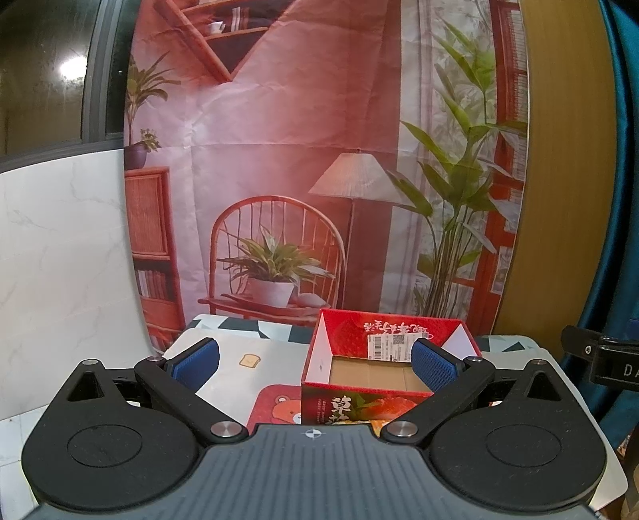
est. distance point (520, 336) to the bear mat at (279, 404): 734 mm.
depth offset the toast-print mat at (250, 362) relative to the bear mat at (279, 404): 114 mm.
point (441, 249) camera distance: 793 mm.
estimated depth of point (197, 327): 759 mm.
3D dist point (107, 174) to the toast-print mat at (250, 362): 931 mm.
